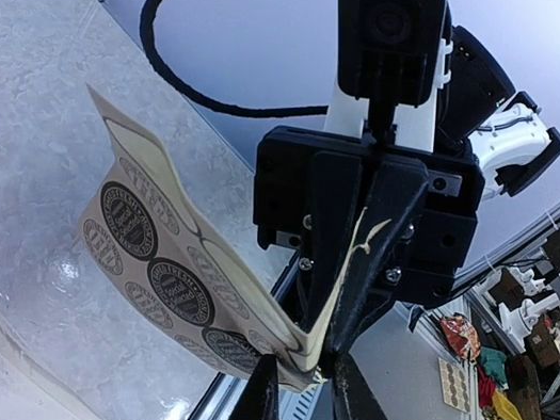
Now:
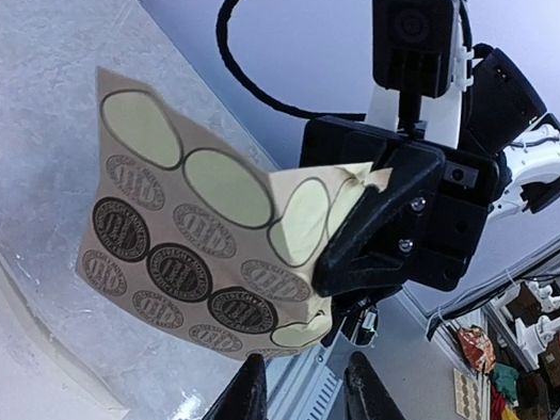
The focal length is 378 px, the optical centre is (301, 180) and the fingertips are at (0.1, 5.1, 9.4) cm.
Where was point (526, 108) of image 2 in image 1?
[493, 89]
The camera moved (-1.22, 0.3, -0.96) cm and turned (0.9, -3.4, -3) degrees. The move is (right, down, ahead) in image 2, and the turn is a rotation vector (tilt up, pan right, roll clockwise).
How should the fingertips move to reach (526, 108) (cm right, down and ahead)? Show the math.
Same point in image 1: (493, 89)
Lens distortion: too large to triangulate
Estimated depth ≈ 21.0 cm
Right of the camera ≈ 14.5 cm
Down from the camera ≈ -4.7 cm
From the fingertips = (right, down, depth) - fingertips = (14.5, -4.7, 21.0) - (0.1, 5.1, 9.4) = (14.4, -9.8, 11.6) cm
Would closing now pinch that exact spot? no
